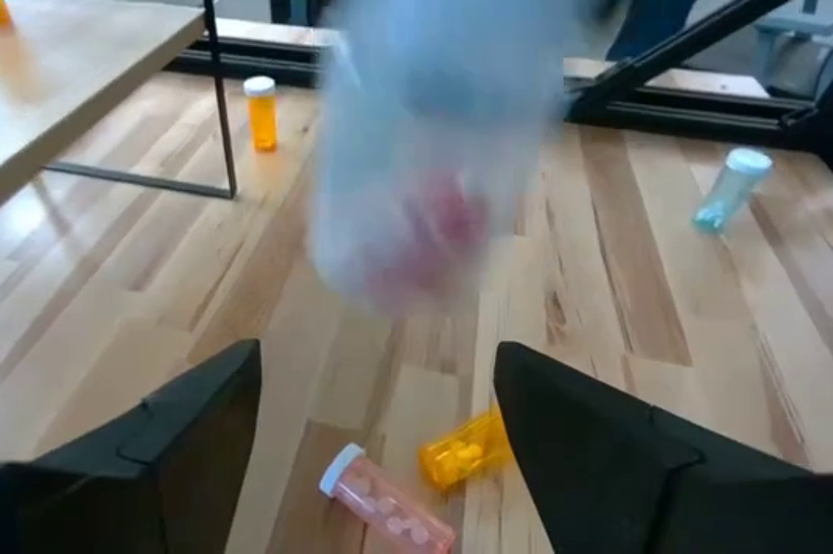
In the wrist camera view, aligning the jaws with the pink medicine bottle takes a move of 0.4 cm to the left and 11.7 cm down.
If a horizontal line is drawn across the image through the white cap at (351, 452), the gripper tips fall above it.
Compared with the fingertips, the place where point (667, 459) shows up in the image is lower.
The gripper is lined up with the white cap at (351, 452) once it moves 0.6 cm to the left and 10.6 cm down.
